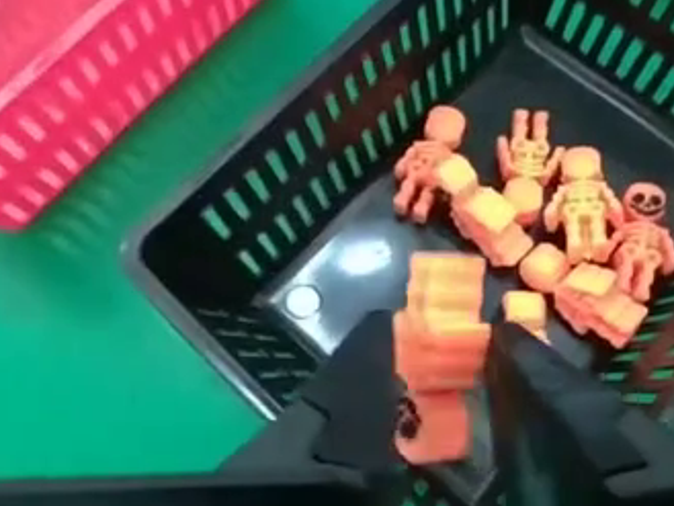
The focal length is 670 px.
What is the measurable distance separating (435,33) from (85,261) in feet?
0.409

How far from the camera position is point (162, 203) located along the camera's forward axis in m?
0.151

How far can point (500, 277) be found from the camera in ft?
0.603

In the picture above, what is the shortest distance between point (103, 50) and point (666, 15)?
5.95 inches

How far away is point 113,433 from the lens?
19.1 cm

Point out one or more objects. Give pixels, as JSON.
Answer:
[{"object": "orange skeleton", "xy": [435, 347]}]

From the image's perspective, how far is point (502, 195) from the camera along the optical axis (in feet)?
0.602

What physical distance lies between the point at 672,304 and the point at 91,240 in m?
0.169

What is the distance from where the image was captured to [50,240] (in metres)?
0.213

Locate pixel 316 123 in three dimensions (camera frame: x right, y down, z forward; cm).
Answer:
(-0.5, -3.2, 16.7)

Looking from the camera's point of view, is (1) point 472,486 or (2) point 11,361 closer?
(1) point 472,486

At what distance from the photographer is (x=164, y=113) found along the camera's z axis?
0.222 metres

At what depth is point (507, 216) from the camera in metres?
0.176

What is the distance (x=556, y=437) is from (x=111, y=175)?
7.00 inches

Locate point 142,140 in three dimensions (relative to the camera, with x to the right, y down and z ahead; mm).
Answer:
(-63, -37, 220)

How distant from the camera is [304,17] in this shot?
228mm
